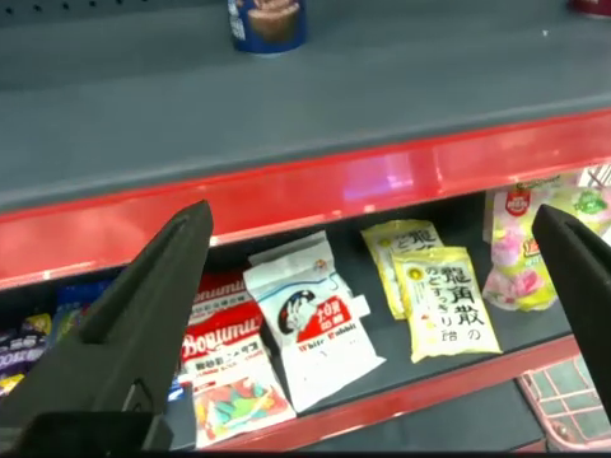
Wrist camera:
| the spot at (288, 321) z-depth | 59.2 centimetres |
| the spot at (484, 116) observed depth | 27.1 centimetres |
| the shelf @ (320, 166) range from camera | 25.5 centimetres |
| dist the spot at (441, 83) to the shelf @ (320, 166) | 12.8 centimetres |
